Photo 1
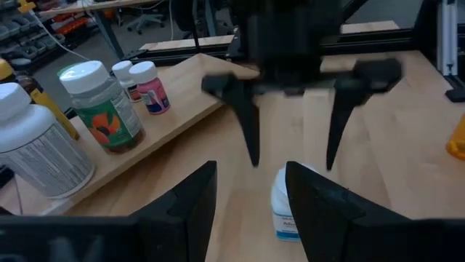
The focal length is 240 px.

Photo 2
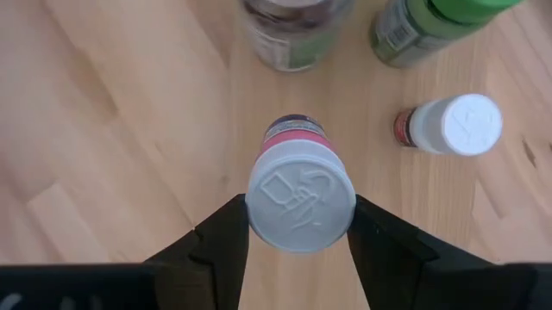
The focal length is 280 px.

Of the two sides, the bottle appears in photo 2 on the right.
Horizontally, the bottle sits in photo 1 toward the left.
